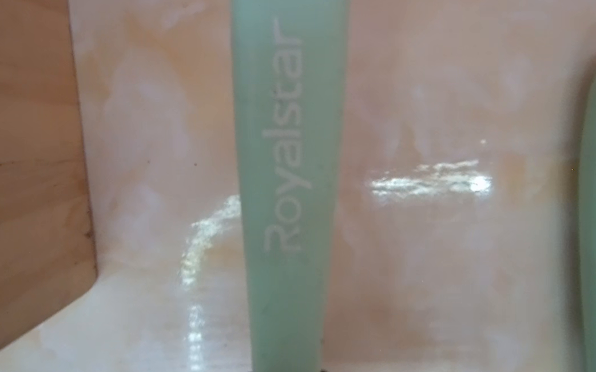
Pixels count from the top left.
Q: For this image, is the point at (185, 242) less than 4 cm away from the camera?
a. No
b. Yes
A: a
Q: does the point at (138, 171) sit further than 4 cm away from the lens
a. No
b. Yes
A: b
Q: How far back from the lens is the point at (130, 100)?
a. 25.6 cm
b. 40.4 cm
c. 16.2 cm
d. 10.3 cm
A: d
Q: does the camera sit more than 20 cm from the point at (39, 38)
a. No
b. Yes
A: a
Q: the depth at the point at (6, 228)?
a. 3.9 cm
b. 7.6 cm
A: b
